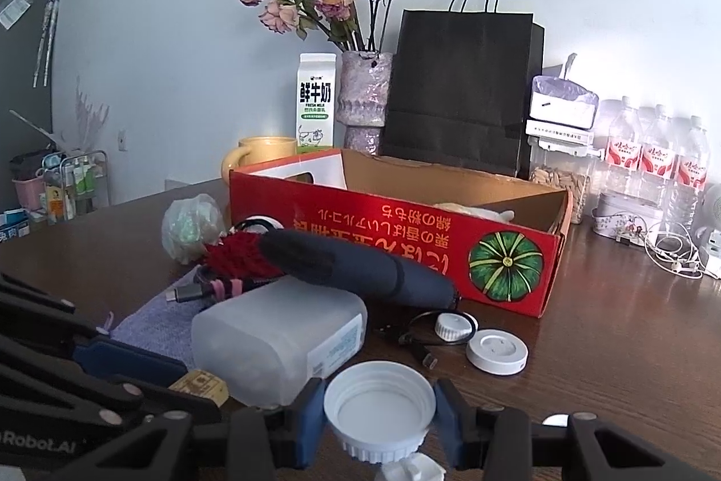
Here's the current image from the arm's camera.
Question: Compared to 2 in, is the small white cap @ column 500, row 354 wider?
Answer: no

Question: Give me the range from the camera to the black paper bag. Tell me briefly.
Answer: Looks like 25.8 in.

